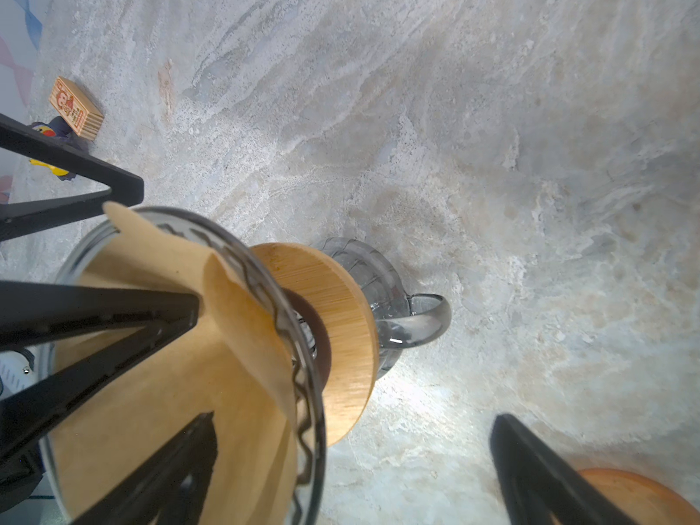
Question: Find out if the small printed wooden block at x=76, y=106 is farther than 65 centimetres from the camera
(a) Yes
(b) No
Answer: (b)

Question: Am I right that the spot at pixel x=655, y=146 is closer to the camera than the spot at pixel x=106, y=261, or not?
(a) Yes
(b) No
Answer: (b)

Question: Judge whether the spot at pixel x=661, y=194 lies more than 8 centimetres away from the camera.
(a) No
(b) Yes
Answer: (b)

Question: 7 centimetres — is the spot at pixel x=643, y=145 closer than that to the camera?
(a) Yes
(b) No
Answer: (b)

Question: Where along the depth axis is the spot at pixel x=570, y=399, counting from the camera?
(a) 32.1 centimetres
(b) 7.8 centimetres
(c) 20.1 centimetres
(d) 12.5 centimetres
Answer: (c)

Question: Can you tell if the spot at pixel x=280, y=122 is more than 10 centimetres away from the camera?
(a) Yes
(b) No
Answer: (a)

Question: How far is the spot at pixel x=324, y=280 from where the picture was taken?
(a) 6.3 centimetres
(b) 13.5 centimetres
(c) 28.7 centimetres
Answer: (b)

